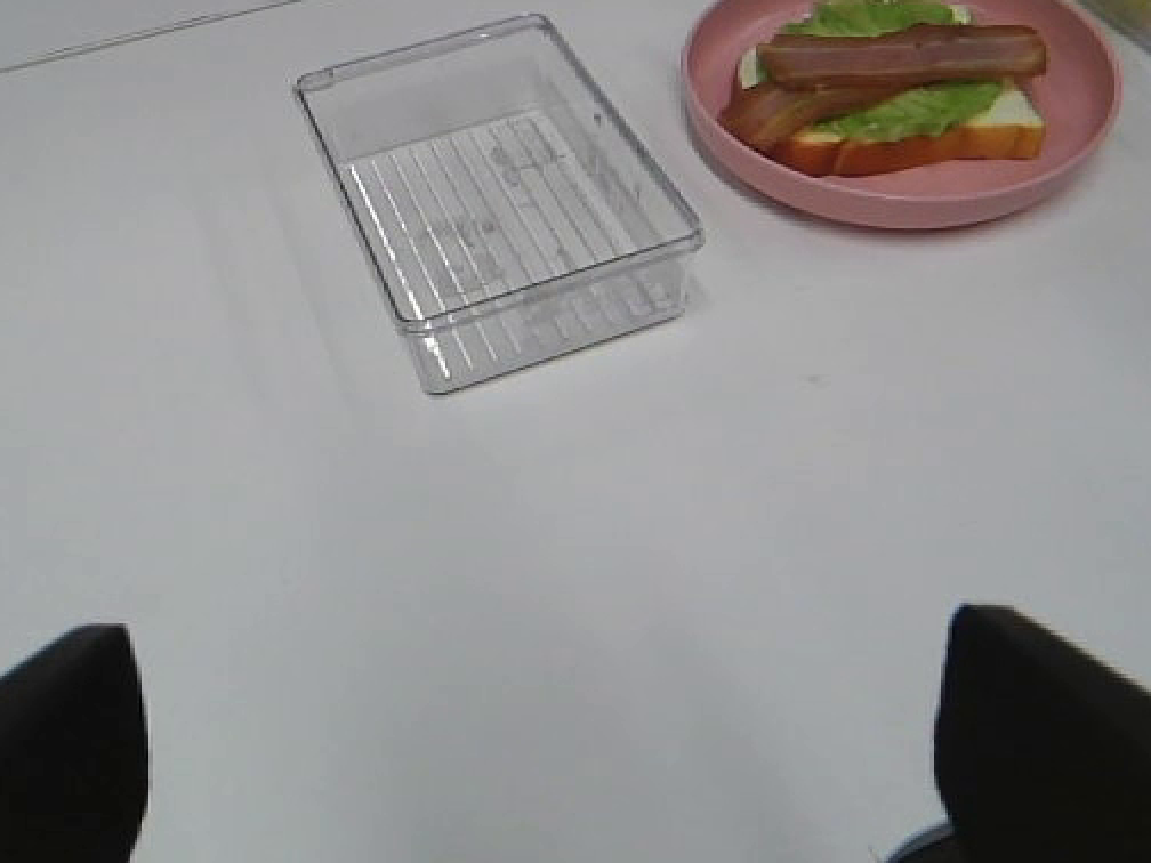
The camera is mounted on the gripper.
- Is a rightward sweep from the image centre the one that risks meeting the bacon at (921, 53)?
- yes
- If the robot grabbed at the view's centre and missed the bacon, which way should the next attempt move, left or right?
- right
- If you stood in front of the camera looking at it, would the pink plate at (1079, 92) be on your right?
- no
